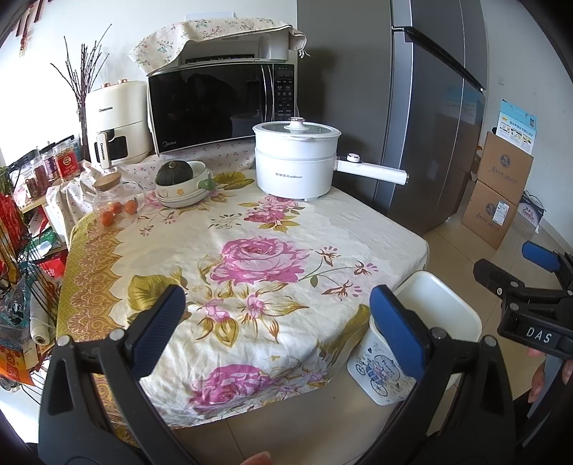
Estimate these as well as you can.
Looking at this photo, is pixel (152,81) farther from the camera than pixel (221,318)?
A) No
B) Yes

B) Yes

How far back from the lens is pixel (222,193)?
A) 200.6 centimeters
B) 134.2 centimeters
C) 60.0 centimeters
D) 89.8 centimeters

C) 60.0 centimeters

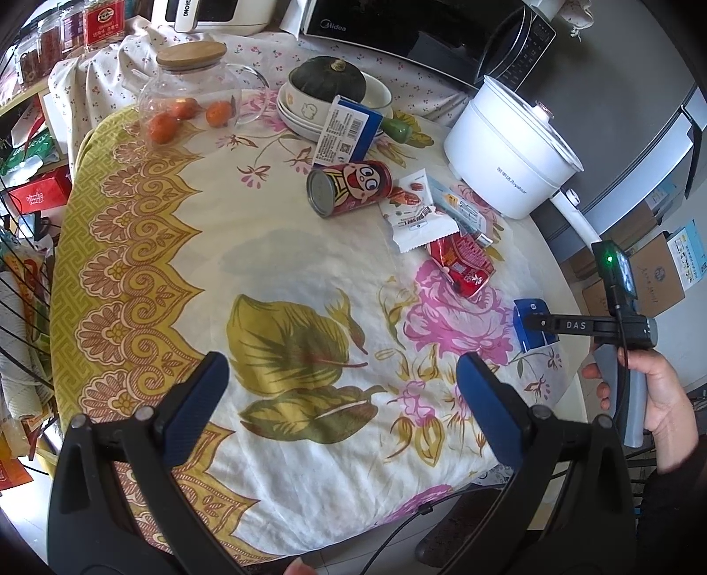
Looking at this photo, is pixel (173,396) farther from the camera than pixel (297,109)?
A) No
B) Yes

A) No

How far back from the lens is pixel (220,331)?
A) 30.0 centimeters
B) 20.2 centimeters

B) 20.2 centimeters

